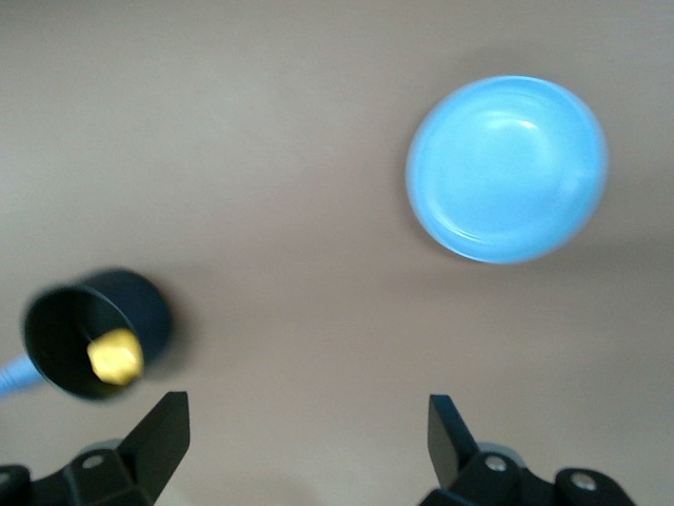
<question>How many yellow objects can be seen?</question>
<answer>Just one</answer>
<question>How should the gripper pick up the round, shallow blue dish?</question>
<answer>Grip it gently by its rim and keep it level as you lift.</answer>
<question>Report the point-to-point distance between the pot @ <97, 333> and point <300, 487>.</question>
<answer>roughly 15.2 inches</answer>
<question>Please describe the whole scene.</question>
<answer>A shallow blue dish sits at the upper right of a plain, pale surface. At the lower left, a dark round container with a light blue handle is tipped toward the camera, with a lumpy yellow object at its opening. Two black gripper fingers reach in from the bottom edge.</answer>
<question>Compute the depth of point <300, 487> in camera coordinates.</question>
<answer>About 24.8 inches from the camera.</answer>
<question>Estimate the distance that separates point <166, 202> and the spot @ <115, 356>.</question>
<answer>Just about 8.7 inches.</answer>
